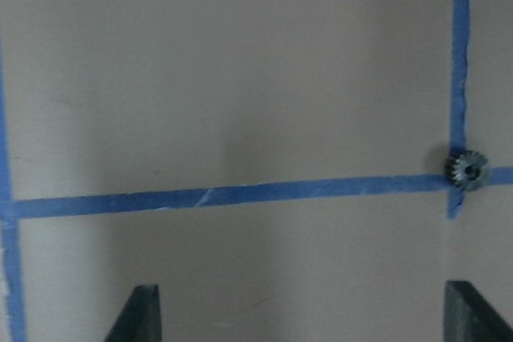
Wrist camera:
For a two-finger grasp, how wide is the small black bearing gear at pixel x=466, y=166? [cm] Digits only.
2.6
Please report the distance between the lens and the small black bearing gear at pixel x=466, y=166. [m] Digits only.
0.257
